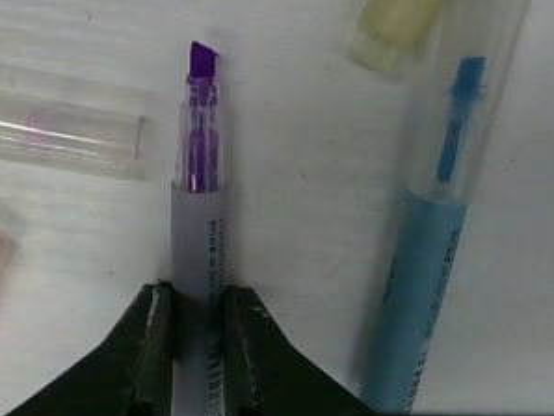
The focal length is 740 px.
The point at (56,411) sits 0.081 meters from the camera.
By my estimate, the point at (26,273) is 0.144 meters from the camera.
The camera is separated from the point at (406,151) by 0.141 meters.
Taking depth into account, the point at (49,324) and the point at (90,311) are 0.009 meters apart.
From the lens, the point at (49,324) is about 0.149 meters away.
